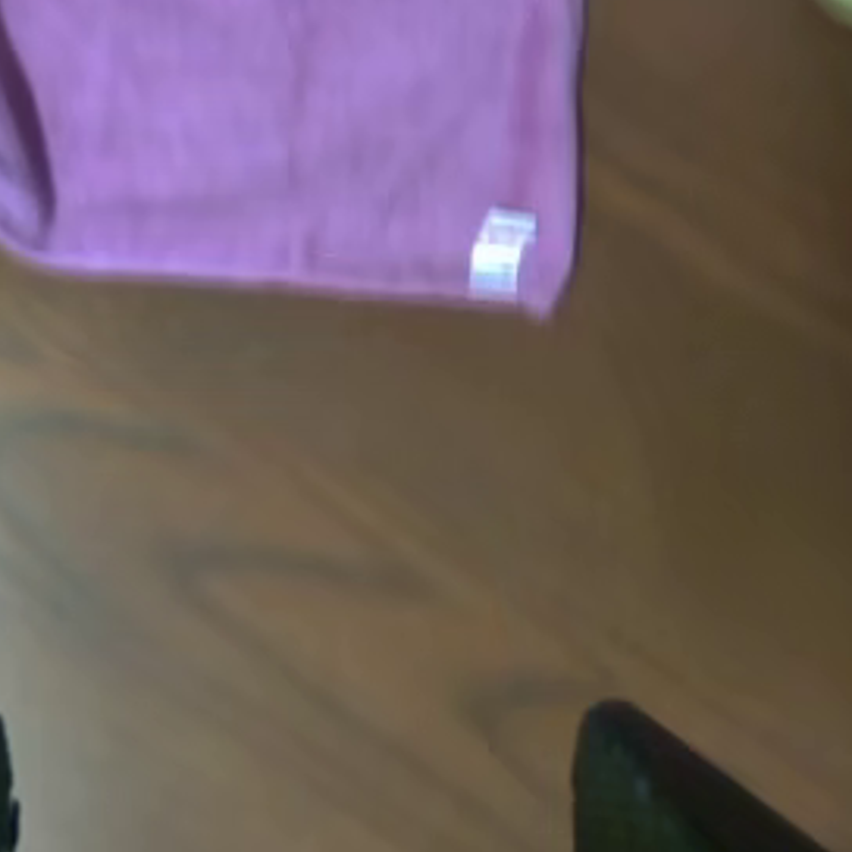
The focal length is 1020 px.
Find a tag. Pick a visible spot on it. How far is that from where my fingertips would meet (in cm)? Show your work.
Where the fingertips would meet: at (276, 782), depth: about 9.5 cm
Tag: at (509, 230), depth: about 44.3 cm
Forward = object depth - fingertip depth = 44.3 - 9.5 = 34.8 cm
Right of the fingertips: about 10.0 cm
Down from the fingertips: about -11.3 cm
Straight-line distance = sqrt(forward^2 + right^2 + down^2) = sqrt(34.8^2 + 10.0^2 + (-11.3)^2) = 37.9 cm
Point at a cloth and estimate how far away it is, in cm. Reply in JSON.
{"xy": [277, 20], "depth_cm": 44.6}
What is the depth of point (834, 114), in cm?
46.2
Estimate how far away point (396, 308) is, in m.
0.439
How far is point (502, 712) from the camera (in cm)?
42.5
